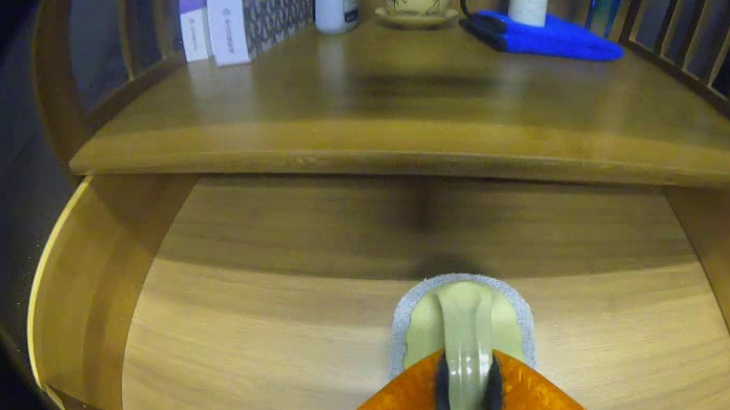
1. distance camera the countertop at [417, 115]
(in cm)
The countertop at [417, 115] sits about 16.4 cm away.
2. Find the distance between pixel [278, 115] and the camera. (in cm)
Around 17.5 cm.
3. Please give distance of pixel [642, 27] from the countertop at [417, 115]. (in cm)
Around 41.7 cm.
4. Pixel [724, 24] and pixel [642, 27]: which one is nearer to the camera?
Pixel [724, 24] sits closer.
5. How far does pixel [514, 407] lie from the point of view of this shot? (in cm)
Around 8.0 cm.
